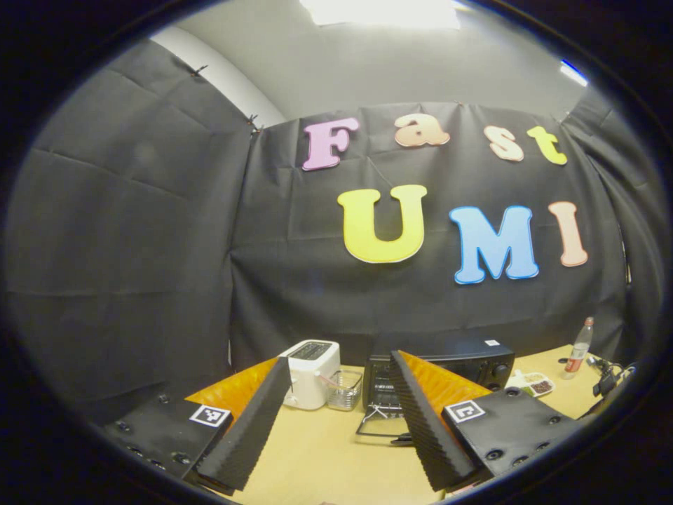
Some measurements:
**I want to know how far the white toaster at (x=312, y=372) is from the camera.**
453 millimeters

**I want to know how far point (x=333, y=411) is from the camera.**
456 millimeters

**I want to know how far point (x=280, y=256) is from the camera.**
901 millimeters

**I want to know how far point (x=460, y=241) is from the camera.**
736 millimeters

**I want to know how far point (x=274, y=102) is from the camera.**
2097 millimeters

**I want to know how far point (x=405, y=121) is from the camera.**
966 millimeters

